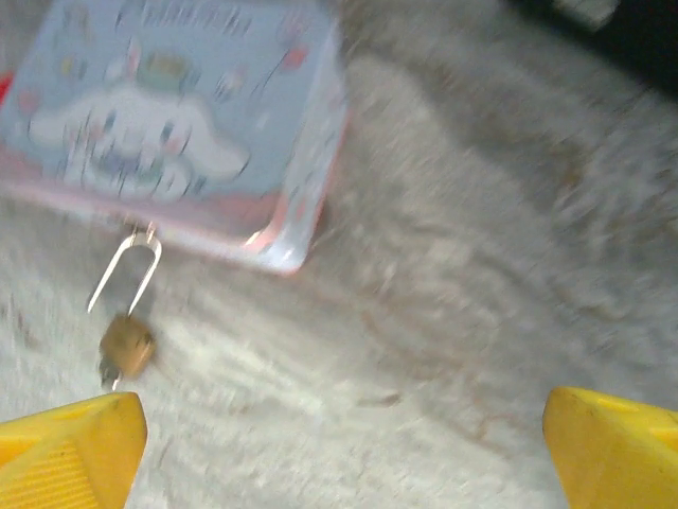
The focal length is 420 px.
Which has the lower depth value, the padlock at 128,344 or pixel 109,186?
Pixel 109,186 is closer to the camera.

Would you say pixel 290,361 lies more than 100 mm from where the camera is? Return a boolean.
True

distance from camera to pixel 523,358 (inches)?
8.5 in, roughly.

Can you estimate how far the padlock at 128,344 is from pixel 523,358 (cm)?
Somewhere around 22.3 cm.

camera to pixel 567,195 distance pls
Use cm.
Maybe 23.6 cm.

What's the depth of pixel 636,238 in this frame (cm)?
The depth is 22.4 cm.

